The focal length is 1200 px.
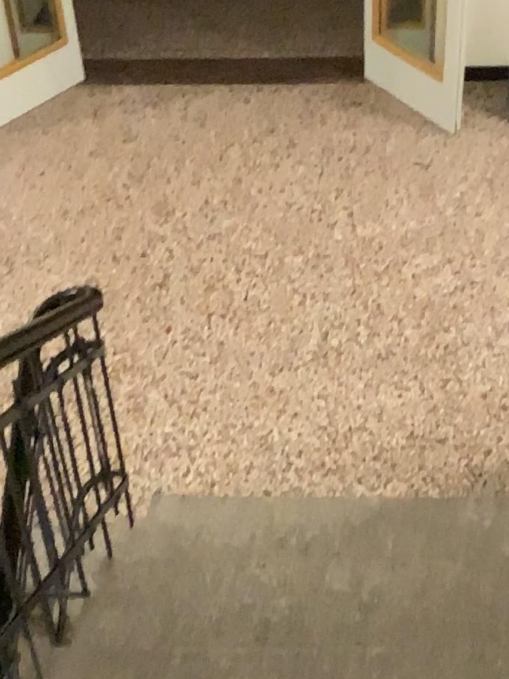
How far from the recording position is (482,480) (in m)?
4.28

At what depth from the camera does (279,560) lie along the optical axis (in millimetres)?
3543

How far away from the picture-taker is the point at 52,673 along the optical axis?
2.82m

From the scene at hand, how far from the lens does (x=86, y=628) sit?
10.1 ft

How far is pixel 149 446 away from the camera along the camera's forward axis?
4574mm

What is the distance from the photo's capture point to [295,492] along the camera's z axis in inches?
165

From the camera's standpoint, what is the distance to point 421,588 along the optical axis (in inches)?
130
